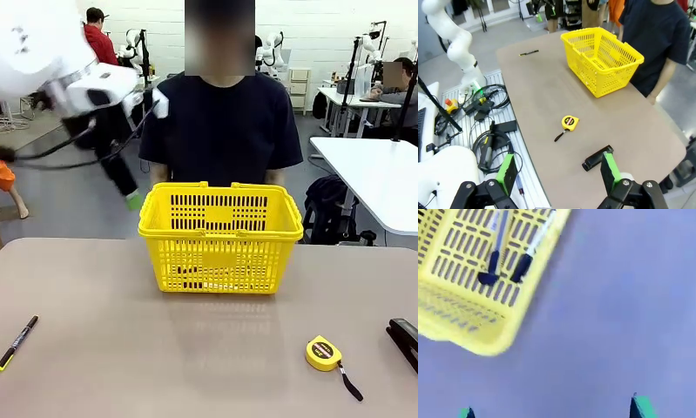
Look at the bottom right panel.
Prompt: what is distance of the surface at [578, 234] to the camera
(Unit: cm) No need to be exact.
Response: about 45 cm

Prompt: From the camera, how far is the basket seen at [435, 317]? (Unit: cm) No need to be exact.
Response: about 28 cm

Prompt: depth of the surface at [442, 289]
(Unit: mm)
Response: about 425 mm

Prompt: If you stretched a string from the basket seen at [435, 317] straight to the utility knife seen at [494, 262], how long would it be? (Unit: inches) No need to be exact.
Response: about 7 in

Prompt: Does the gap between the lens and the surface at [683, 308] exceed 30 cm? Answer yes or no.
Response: yes

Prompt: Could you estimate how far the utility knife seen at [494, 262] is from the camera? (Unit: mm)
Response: about 429 mm

